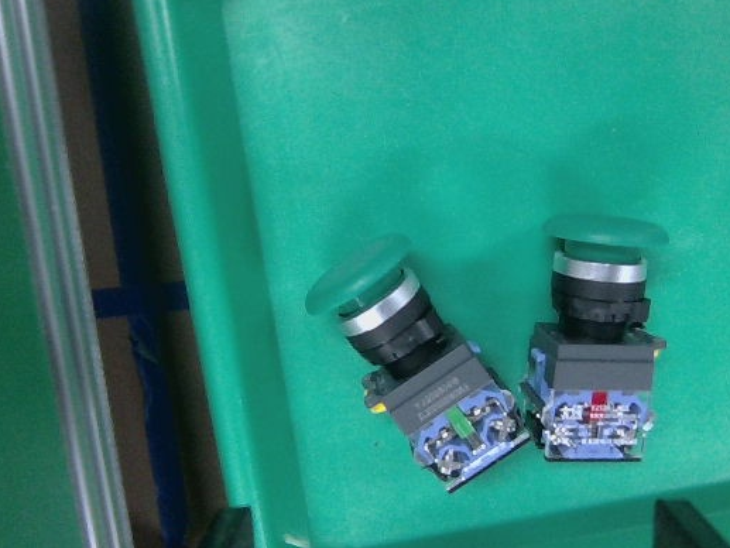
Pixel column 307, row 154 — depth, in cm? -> I'd estimate 22.1 cm.
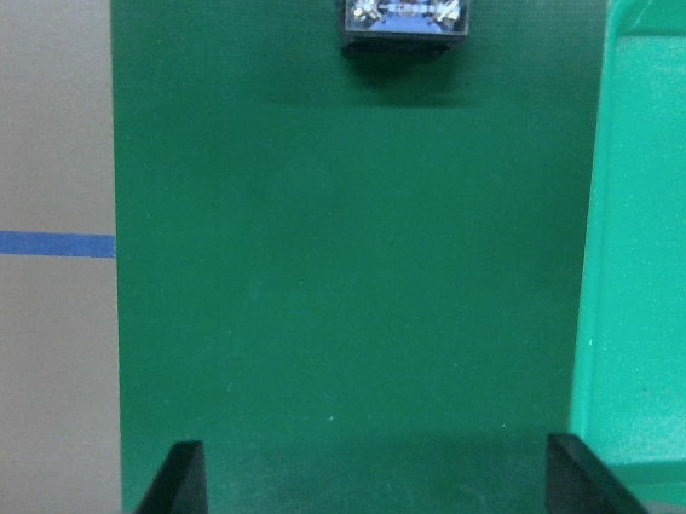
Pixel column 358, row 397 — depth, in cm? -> I'd estimate 18.9 cm.
